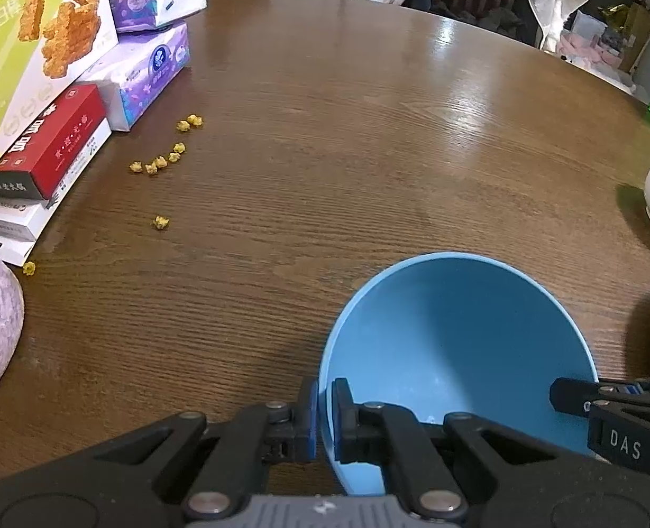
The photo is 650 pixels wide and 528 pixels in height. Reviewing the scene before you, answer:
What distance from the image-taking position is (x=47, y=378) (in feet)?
0.676

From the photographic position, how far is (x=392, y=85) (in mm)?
415

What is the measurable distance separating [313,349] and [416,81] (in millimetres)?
349

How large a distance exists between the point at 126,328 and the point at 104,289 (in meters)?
0.036

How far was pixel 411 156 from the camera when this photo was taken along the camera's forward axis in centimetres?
34.8

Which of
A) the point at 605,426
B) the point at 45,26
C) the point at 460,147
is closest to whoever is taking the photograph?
the point at 605,426

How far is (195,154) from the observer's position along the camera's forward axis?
1.057 feet

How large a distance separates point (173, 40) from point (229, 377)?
13.34 inches

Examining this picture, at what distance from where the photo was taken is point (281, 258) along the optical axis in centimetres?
27.4

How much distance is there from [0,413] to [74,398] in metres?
0.066

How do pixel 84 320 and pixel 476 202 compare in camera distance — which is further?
pixel 476 202

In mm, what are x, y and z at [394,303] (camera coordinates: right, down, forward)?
(36, 20, 201)

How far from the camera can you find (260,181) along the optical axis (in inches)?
12.24

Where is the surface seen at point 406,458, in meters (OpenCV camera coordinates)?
(0.017, 0.039, 0.072)

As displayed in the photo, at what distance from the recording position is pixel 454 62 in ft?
1.576

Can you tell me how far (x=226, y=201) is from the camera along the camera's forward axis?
296 millimetres

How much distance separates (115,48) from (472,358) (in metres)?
0.404

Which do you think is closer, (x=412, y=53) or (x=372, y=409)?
(x=372, y=409)

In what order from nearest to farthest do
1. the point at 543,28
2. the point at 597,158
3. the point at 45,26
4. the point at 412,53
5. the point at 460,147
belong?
the point at 45,26 < the point at 460,147 < the point at 597,158 < the point at 412,53 < the point at 543,28

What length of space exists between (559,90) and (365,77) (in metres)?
0.341

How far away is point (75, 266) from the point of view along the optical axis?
252 millimetres

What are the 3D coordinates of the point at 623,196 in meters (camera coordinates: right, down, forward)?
(0.365, -0.090, 0.380)

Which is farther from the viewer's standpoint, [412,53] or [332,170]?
[412,53]
